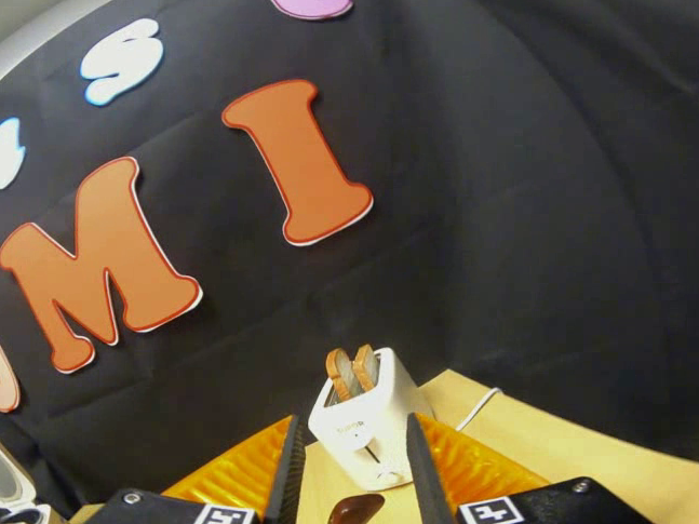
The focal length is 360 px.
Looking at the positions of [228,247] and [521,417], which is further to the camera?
[228,247]

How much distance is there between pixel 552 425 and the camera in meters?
0.346

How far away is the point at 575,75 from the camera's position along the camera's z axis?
18.22 inches

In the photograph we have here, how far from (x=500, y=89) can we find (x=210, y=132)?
1.735 ft

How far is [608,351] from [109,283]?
35.01 inches

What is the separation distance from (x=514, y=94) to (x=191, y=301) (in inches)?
27.44

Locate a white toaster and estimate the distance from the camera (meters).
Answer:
(363, 414), 0.361 meters

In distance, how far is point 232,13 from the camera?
53.2cm

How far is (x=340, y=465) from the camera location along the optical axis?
0.376 meters

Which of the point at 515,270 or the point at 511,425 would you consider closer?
the point at 511,425

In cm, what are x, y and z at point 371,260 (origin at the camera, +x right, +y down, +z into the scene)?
(3.6, -0.2, 57.8)

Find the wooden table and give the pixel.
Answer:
(622,484)

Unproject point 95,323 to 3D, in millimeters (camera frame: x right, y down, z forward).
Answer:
(-428, 117, 461)

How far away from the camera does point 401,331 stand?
1.992ft

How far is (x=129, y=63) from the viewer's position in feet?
1.617

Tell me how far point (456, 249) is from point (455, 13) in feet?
1.925

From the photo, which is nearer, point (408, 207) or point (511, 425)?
point (511, 425)

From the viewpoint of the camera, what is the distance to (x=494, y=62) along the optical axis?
20.54 inches

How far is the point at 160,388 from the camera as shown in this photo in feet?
1.638
